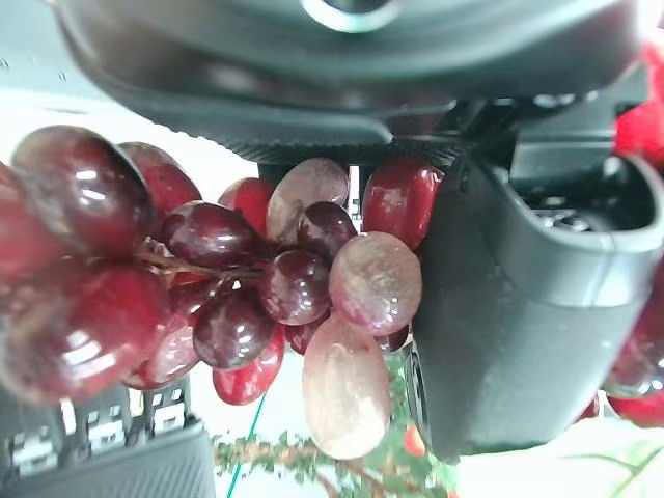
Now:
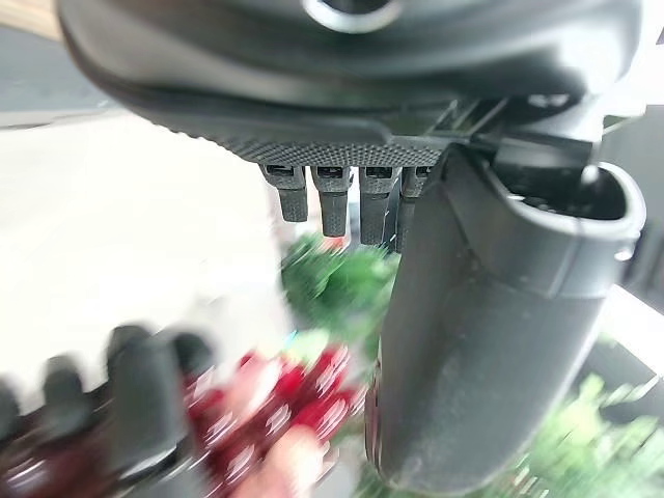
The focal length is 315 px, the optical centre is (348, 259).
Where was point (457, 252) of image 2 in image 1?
on the gripper
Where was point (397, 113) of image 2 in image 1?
on the gripper
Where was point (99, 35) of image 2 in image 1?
on the gripper
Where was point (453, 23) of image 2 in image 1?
on the gripper
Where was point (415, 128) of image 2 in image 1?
on the gripper
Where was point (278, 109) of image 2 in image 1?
on the gripper
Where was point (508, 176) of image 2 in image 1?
on the gripper
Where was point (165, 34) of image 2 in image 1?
on the gripper
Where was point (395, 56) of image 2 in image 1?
on the gripper
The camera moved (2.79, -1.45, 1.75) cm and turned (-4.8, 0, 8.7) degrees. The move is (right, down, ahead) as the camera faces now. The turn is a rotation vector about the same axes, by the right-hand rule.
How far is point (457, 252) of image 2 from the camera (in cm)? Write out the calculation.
Same point in image 1: it moves with the camera, so can't triangulate
Depth by eye ~ 5.4 cm
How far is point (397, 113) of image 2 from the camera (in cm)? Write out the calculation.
Same point in image 1: it moves with the camera, so can't triangulate
Depth by eye ~ 5.2 cm
